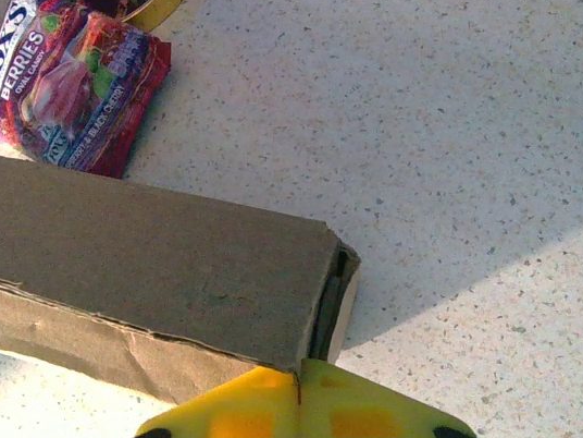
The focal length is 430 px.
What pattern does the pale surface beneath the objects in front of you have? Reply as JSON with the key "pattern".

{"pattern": "speckled"}

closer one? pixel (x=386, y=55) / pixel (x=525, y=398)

Pixel (x=525, y=398).

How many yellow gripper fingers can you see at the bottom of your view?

I can see two yellow gripper fingers.

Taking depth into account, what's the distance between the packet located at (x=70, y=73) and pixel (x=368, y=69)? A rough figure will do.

Approx. 8 inches.

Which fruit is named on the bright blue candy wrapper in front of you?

The wrapper is mostly red, not bright blue.

